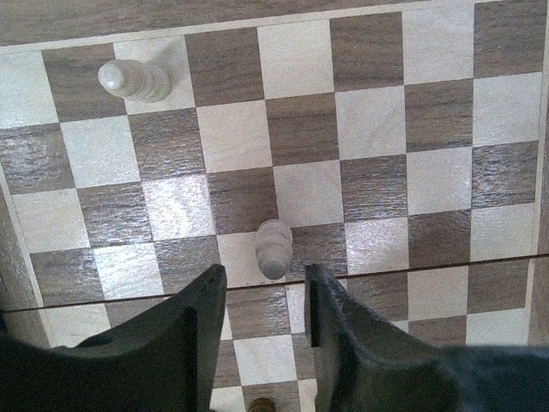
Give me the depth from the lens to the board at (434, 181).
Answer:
approximately 170 mm
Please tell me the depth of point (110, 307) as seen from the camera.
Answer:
approximately 189 mm
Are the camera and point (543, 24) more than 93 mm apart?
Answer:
yep
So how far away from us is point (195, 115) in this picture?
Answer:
approximately 165 mm
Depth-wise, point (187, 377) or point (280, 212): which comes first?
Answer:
point (187, 377)
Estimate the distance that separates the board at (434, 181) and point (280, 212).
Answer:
approximately 74 mm
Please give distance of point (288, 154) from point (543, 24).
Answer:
approximately 122 mm
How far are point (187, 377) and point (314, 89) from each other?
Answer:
approximately 124 mm
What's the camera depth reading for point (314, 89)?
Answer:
approximately 161 mm
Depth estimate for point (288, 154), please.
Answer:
approximately 168 mm
